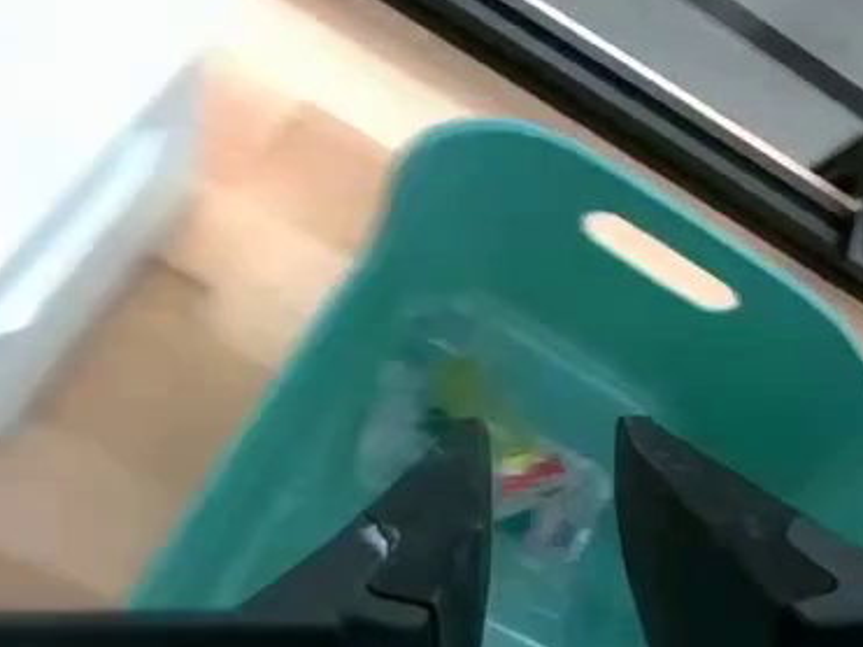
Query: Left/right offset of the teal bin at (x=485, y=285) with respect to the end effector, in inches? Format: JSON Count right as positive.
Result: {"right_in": -0.6}
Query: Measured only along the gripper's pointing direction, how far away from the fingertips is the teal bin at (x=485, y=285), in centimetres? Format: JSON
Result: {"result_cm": 13.1}
